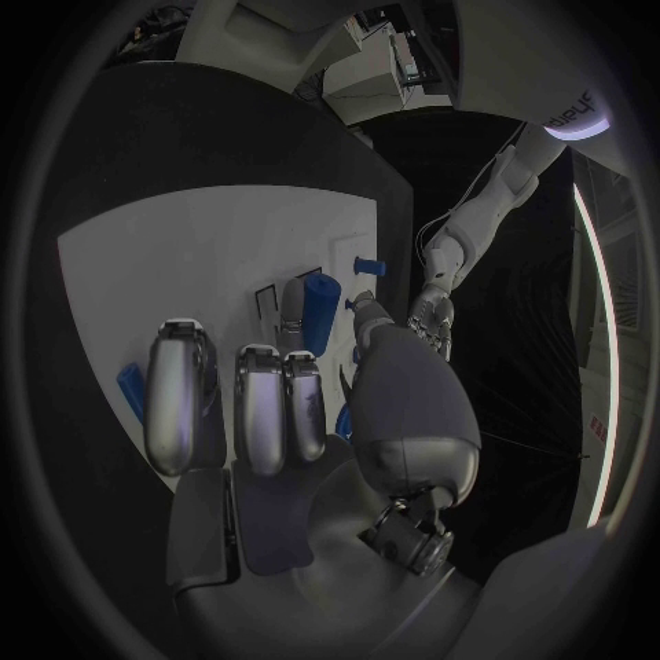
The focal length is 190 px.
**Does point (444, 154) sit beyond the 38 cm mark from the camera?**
Yep

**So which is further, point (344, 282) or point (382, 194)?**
Point (382, 194)

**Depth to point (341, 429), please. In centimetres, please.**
30.9 cm

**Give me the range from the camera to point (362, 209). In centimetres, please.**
27.4 cm

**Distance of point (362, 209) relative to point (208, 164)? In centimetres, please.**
23.8 cm

